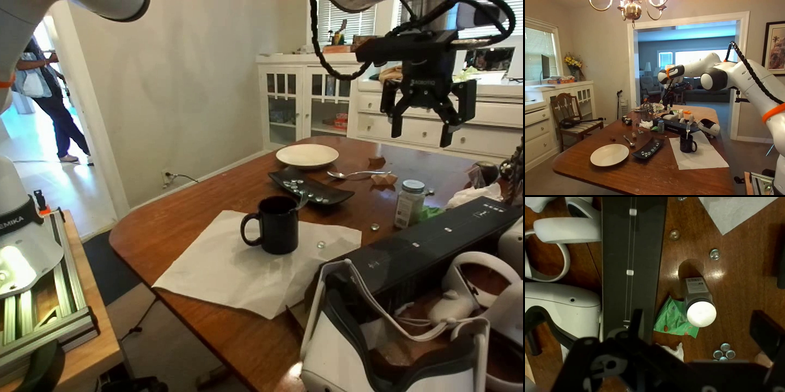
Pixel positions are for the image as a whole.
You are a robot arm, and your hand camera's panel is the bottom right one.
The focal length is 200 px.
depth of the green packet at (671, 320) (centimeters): 37.7
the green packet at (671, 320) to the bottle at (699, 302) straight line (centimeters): 11.5
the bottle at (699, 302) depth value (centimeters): 27.3
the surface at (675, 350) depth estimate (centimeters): 43.4
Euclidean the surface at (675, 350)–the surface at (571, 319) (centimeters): 23.0
